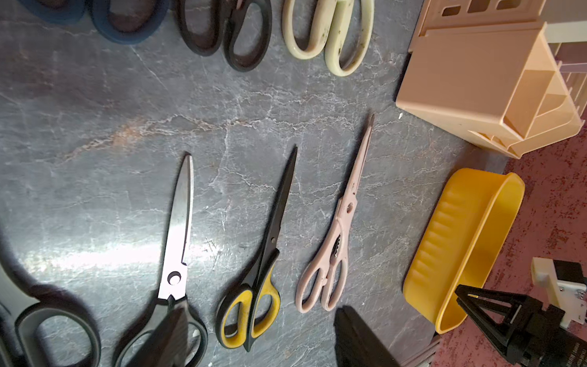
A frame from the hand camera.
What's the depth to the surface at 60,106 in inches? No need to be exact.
4
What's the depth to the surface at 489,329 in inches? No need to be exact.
16
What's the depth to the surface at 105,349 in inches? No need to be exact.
7
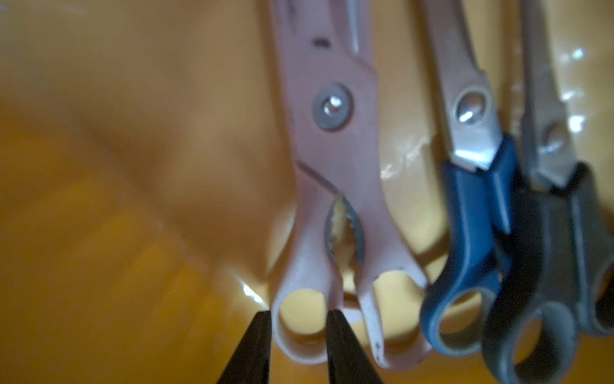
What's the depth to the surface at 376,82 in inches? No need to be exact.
3
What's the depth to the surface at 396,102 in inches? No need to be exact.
3
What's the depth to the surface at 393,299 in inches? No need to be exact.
4
